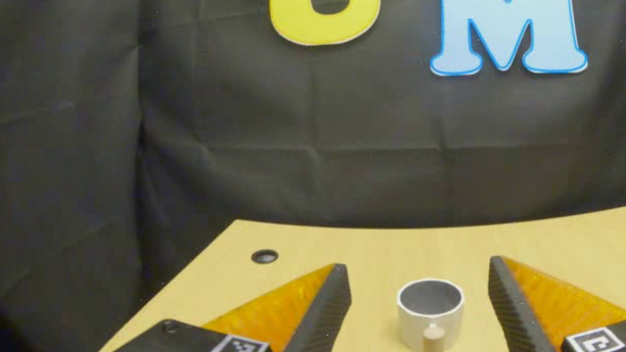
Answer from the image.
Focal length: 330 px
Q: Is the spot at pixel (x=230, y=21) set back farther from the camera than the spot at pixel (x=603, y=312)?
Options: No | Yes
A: Yes
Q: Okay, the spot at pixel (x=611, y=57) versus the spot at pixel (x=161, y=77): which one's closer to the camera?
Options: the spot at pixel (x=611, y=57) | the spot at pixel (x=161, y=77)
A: the spot at pixel (x=611, y=57)
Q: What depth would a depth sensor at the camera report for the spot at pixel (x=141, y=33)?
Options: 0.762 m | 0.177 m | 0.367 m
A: 0.762 m
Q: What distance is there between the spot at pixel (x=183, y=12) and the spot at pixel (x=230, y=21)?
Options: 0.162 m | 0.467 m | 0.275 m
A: 0.162 m
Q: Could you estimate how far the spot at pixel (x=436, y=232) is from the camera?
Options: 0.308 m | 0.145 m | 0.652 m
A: 0.652 m
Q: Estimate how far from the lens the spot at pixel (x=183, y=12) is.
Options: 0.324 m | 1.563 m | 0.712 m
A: 0.712 m
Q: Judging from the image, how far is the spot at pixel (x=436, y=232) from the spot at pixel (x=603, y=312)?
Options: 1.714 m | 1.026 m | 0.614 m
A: 0.614 m
